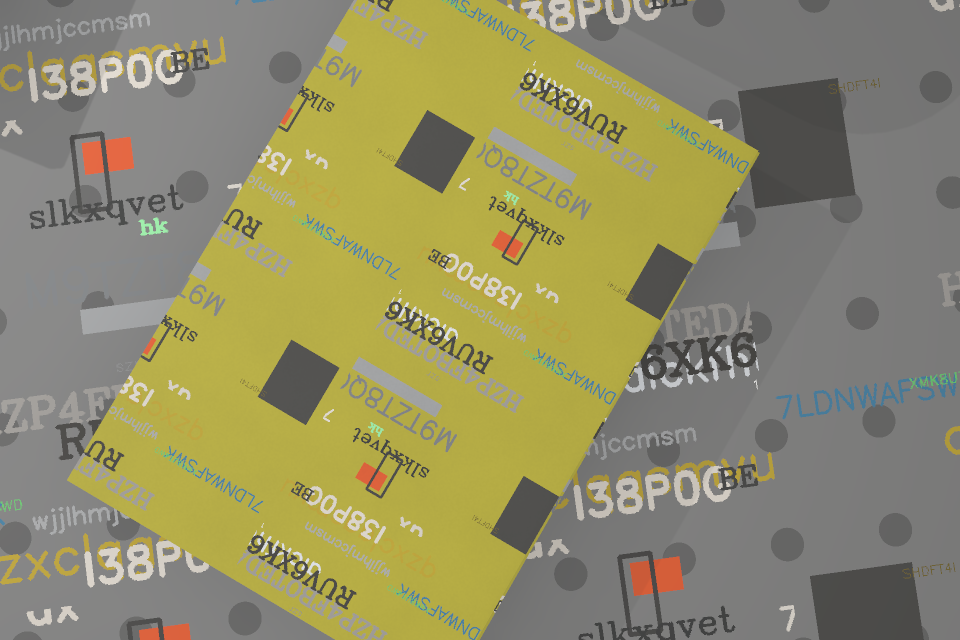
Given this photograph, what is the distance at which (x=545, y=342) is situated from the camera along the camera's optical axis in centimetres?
23.3

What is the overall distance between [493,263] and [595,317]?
0.122 ft

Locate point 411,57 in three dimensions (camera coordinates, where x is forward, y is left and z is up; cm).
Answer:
(23.6, 2.2, 8.5)

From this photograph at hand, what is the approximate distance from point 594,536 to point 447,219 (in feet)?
0.393

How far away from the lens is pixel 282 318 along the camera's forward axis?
233 millimetres

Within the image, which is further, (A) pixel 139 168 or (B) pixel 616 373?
(A) pixel 139 168

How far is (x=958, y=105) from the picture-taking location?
0.840 feet

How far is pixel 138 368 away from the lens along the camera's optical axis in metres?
0.232

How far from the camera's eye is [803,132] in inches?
10.06

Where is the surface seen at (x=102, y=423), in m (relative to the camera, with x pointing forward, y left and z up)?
(0.232, 0.121, -0.033)

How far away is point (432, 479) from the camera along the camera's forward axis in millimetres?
231

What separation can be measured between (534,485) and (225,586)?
4.49 inches

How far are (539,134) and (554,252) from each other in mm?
39

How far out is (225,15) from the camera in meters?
0.257

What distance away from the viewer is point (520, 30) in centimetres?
23.6

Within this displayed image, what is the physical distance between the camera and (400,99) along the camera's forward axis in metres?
0.235

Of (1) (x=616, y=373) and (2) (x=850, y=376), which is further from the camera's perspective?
(2) (x=850, y=376)

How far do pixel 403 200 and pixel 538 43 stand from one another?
6.7 cm

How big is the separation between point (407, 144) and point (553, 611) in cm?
16.6

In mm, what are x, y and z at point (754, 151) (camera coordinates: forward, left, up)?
(235, -89, 55)
